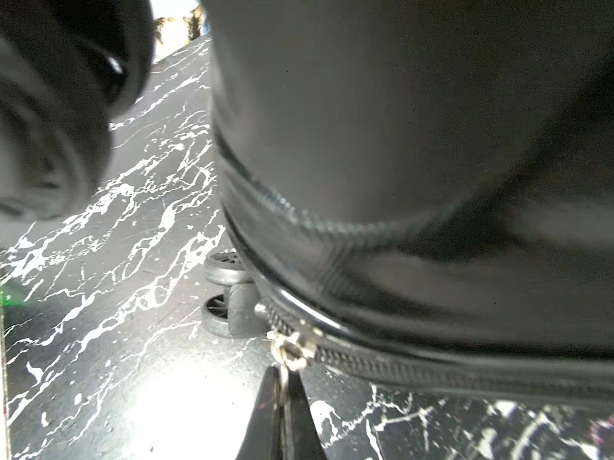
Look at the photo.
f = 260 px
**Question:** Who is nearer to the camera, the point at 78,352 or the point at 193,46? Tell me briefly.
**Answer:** The nearer one is the point at 78,352.

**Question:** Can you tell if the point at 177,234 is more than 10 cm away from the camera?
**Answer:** Yes.

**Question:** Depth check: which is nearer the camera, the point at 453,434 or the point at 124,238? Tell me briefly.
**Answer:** The point at 453,434, it seems.

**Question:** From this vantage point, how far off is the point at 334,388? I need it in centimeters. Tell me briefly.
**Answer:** Somewhere near 16.6 cm.

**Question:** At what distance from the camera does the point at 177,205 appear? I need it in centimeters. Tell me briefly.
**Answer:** Roughly 25.6 cm from the viewpoint.

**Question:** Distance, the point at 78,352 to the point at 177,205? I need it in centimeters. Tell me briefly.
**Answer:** Around 14.2 cm, point to point.

